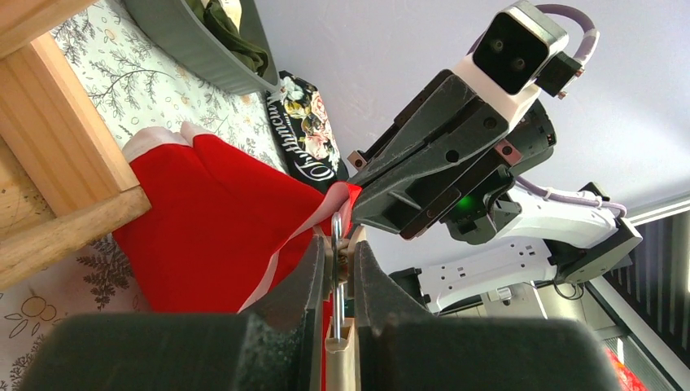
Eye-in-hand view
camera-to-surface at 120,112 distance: 281 mm
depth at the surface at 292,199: 195 mm
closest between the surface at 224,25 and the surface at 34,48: The surface at 34,48
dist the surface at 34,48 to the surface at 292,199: 143 mm
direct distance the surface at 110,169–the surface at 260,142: 376 mm
